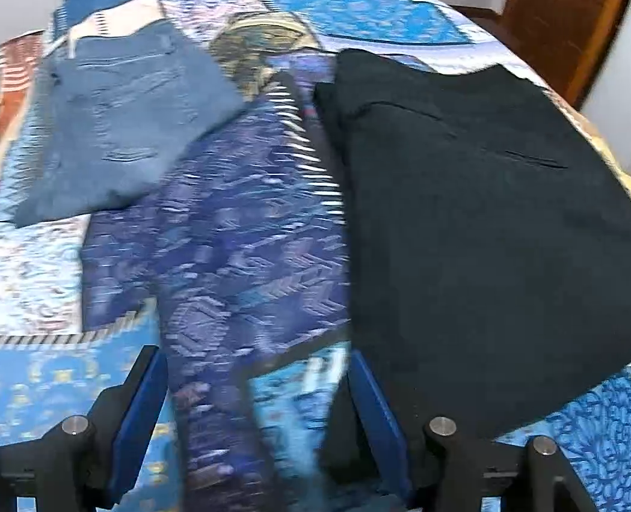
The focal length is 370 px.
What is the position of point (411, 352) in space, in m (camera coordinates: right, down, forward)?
(0.038, 0.037, 0.138)

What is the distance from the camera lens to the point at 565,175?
0.633 feet

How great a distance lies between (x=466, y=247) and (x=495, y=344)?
4.5 centimetres

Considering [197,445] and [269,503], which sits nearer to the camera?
[269,503]

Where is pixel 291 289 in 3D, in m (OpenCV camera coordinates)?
(-0.011, 0.015, 0.172)

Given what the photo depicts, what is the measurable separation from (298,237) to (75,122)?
340mm

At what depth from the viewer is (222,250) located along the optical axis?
0.19 meters

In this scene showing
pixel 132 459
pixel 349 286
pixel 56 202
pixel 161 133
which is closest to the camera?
pixel 132 459

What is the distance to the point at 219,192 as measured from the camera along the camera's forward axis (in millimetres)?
217

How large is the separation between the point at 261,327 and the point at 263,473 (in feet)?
0.21

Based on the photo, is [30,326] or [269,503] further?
[30,326]

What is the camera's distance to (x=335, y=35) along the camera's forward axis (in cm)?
39.8

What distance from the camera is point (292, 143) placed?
0.773 ft

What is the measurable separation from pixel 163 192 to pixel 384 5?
0.49 metres

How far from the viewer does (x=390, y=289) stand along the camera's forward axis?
0.15m

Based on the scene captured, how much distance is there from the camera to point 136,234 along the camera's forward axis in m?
0.25

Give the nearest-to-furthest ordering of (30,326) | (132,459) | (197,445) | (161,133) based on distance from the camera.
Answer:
(132,459) → (197,445) → (30,326) → (161,133)

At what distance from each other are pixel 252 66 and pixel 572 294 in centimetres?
32.8

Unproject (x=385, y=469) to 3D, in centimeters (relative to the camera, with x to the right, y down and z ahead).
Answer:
(1.8, 4.9, 7.5)

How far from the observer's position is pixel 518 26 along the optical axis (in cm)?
177.1

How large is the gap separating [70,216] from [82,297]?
3.16 inches

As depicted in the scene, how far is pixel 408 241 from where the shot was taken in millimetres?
163

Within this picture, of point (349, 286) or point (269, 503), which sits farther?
point (349, 286)
